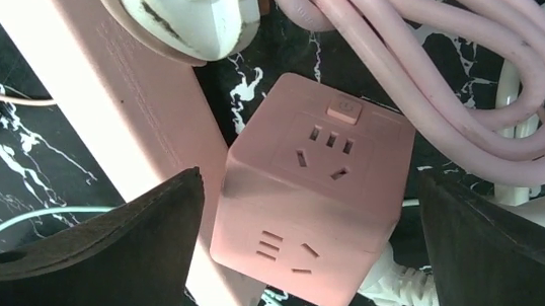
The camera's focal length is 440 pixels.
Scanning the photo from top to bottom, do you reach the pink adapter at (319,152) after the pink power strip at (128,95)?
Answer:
Yes
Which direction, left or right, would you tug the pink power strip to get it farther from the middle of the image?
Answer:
Left
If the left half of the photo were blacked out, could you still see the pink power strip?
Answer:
No
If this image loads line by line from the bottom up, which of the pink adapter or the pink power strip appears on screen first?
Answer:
The pink adapter
